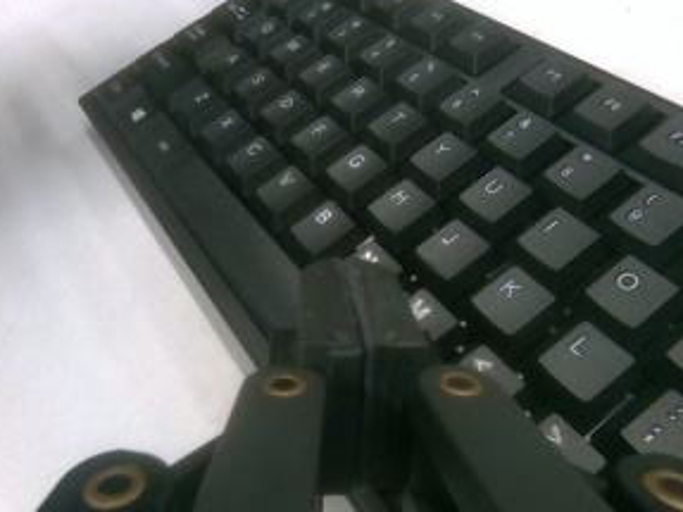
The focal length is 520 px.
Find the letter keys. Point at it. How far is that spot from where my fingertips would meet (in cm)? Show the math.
Where the fingertips would meet: at (337, 304), depth ~ 11.2 cm
Letter keys: at (508, 217), depth ~ 12.6 cm
Forward = object depth - fingertip depth = 12.6 - 11.2 = 1.4 cm
Right of the fingertips ~ 4.3 cm
Down from the fingertips ~ -2.0 cm
Total distance = sqrt(forward**2 + right**2 + down**2) = sqrt(1.4**2 + 4.3**2 + (-2.0)**2) = 4.9 cm
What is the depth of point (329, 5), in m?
0.192
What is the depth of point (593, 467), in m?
0.093
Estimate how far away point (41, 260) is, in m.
0.186
